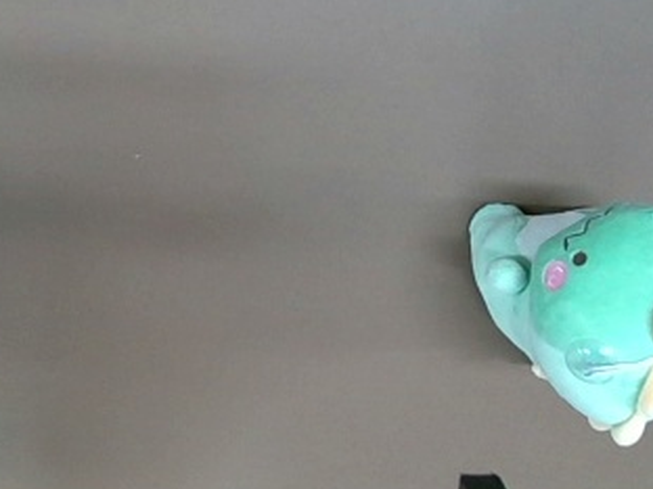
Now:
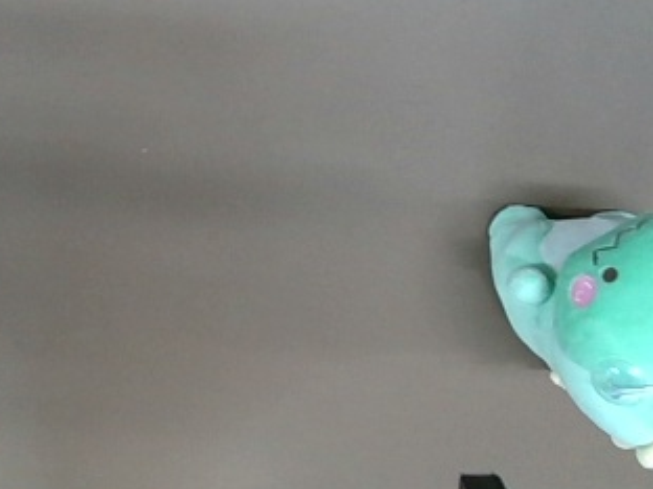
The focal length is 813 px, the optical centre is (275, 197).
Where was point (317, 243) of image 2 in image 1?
[304, 243]
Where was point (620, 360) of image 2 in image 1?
[591, 340]
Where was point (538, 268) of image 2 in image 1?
[515, 259]
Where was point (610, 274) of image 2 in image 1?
[579, 258]
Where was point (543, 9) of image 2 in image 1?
[514, 15]
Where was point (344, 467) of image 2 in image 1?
[335, 465]
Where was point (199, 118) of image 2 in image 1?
[189, 124]
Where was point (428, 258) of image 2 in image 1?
[411, 256]
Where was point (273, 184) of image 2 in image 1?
[260, 187]
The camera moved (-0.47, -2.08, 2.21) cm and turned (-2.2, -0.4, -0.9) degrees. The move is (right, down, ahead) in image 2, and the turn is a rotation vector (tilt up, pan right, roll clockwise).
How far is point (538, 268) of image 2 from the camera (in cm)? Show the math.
Same point in image 1: (515, 259)
Lens distortion: small
Without the rotation = (515, 259) rotated by (2.2, 0.4, 0.9) degrees = (520, 232)
Shift in y = 232 - 268 = -36 px
Pixels from centre = 232 - 197 = 35 px
Depth = (focal length × move down - pixels from centre × move ahead) / shift = (813 × (-2.08) - 35 × 2.21) / (-36) = (-1691.04 - 77.35) / (-36) = -1768.39 / (-36) = 49.1 cm
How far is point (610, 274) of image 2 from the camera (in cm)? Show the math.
Same point in image 1: (579, 258)
Lens distortion: small
Without the rotation = (579, 258) rotated by (2.2, 0.4, 0.9) degrees = (584, 232)
Shift in y = 232 - 274 = -42 px
Pixels from centre = 232 - 197 = 35 px
Depth = (focal length × move down - pixels from centre × move ahead) / shift = (813 × (-2.08) - 35 × 2.21) / (-42) = (-1691.04 - 77.35) / (-42) = -1768.39 / (-42) = 42.1 cm
